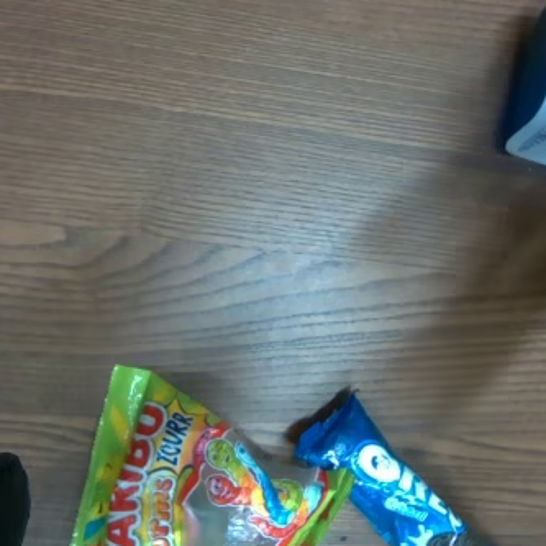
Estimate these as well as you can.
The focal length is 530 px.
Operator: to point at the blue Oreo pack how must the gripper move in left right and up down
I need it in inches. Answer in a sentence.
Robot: For a straight-on approach to the blue Oreo pack, shift the end effector 3.1 inches to the right and 8.6 inches down.
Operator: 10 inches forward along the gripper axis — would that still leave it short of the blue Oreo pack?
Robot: no
